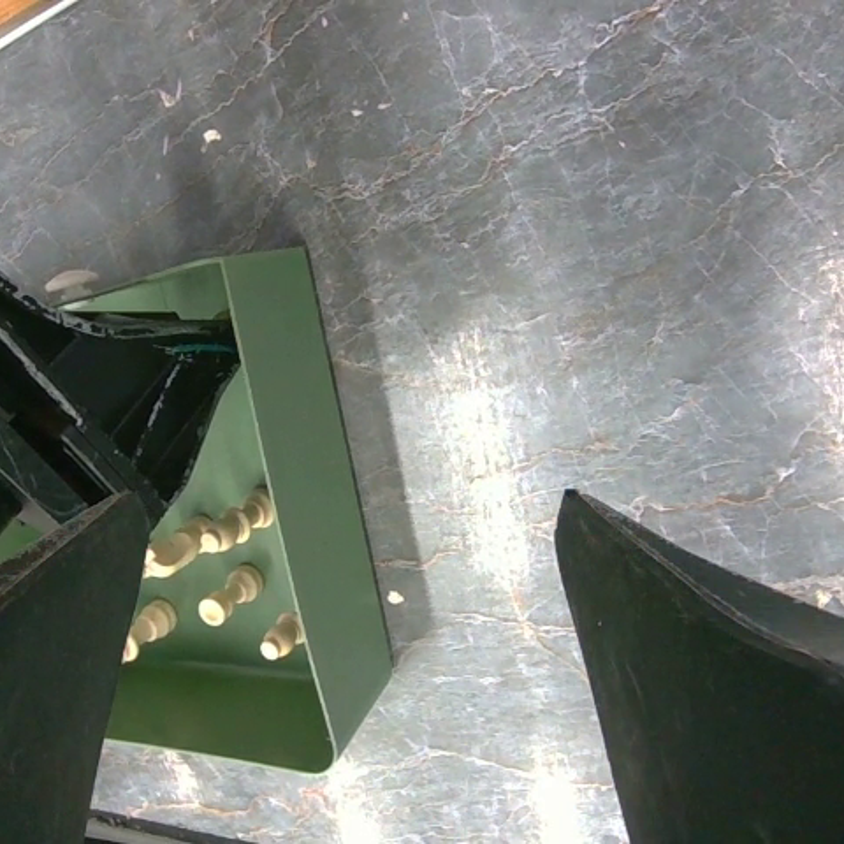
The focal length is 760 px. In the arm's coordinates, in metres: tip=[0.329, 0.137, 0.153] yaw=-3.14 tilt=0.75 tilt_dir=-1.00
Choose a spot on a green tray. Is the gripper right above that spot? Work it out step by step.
Green tray: pixel (215, 702)
Spot straight below the gripper: (528, 376)
Gap right in the image ~ -0.133 m
Gap up in the image ~ -0.162 m
Image right, in the arm's axes = (cos(yaw), sin(yaw)) = (cos(-3.14), sin(-3.14)) = (-1.000, -0.002)
Image up, in the arm's axes = (-sin(yaw), cos(yaw)) = (0.002, -1.000)
Move = gap right * image right + gap up * image up = -0.133 * (-1.000, -0.002) + (-0.162) * (0.002, -1.000) = (0.133, 0.162) m
Goal = tip + move = (0.329, 0.137) + (0.133, 0.162) = (0.462, 0.299) m
Distance to move = sqrt(0.133**2 + 0.162**2) = 0.210 m
Lined up (within 0.02 m)? 0.210 >= 0.02, so no
